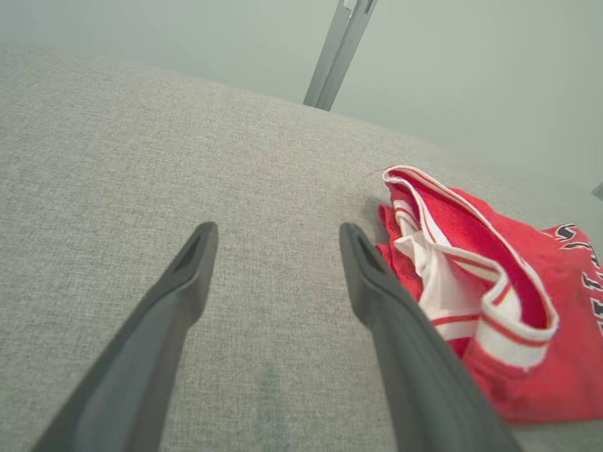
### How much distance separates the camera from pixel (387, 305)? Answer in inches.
Approximately 3.0 inches

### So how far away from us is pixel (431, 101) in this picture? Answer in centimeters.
Approximately 76.4 centimeters

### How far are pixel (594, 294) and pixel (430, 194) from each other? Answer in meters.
Approximately 0.125 meters

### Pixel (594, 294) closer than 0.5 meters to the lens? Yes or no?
Yes

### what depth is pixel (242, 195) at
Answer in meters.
Approximately 0.226 meters

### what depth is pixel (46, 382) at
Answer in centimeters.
Approximately 11.6 centimeters

